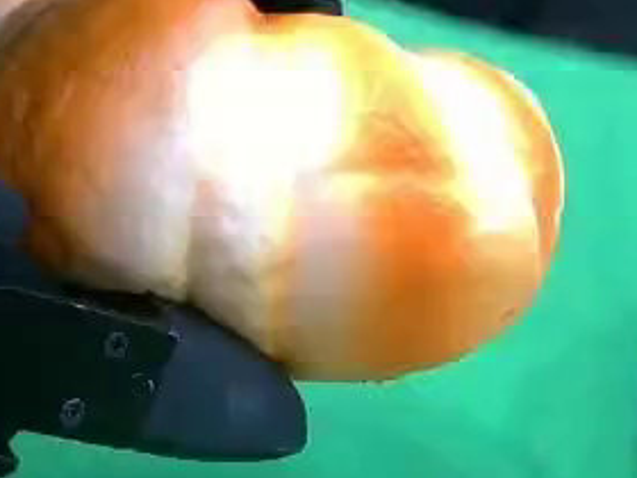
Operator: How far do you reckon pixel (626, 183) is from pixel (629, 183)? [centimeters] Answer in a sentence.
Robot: Measured point to point, pixel (626, 183) and pixel (629, 183) are 0.1 centimeters apart.
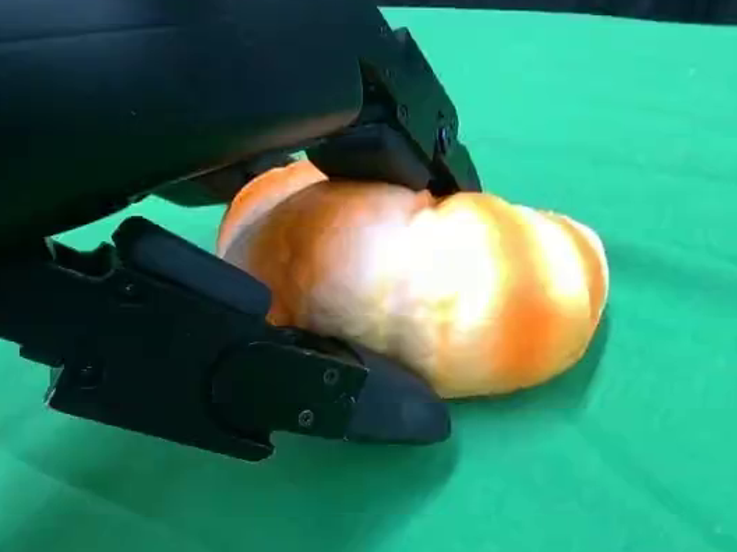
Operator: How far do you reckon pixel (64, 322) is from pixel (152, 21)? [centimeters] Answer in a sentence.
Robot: Measured point to point, pixel (64, 322) and pixel (152, 21) are 4.1 centimeters apart.
